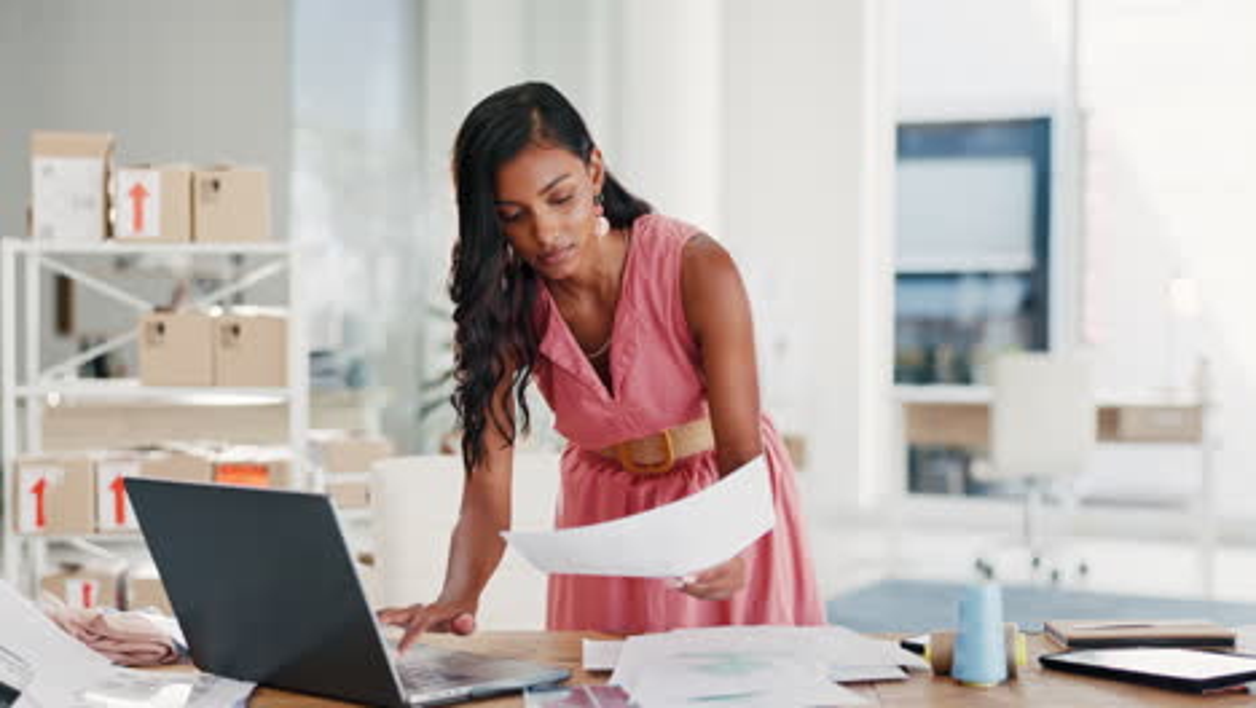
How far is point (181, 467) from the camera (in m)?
4.074
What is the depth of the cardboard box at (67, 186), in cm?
411.7
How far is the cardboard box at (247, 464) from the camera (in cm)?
410.9
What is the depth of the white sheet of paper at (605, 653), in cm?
166.5
